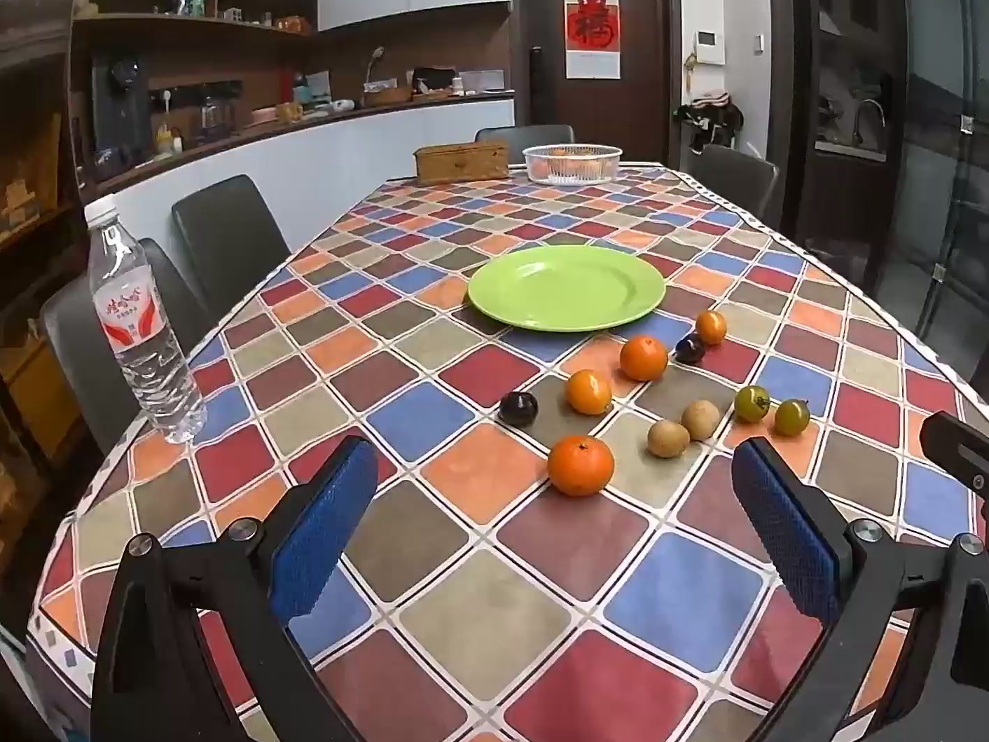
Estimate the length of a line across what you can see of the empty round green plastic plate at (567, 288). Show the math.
Physical size ≈ 22.3 cm
Edges: (467, 287), (665, 290)
Apparent size = sqrt((665 - 467)^2 + (290 - 287)^2) = 198 px
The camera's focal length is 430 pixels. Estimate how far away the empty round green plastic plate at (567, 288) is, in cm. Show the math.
Depth = focal length * physical size / apparent size = 430 * 22.3 / 198 = 48.4 cm
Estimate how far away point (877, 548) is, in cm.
5.4
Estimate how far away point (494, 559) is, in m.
0.216
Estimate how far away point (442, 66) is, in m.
2.065
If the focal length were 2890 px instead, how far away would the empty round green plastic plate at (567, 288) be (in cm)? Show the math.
Depth = focal length * physical size / apparent size = 2890 * 22.3 / 198 = 325.5 cm
